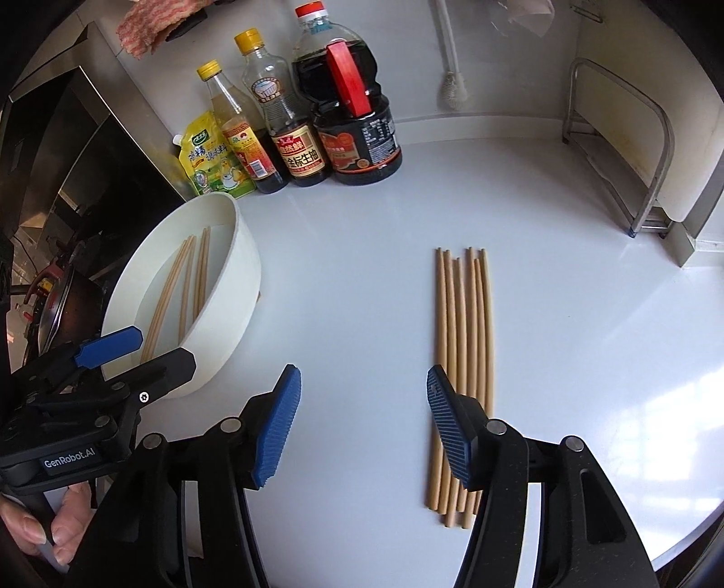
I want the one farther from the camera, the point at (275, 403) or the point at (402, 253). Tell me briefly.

Probably the point at (402, 253).

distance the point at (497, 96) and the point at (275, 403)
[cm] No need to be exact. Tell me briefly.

46 cm or so.

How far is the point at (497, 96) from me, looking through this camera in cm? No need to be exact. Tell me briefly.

I'd estimate 28 cm.

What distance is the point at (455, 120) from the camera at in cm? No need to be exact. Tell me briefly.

I'd estimate 33 cm.

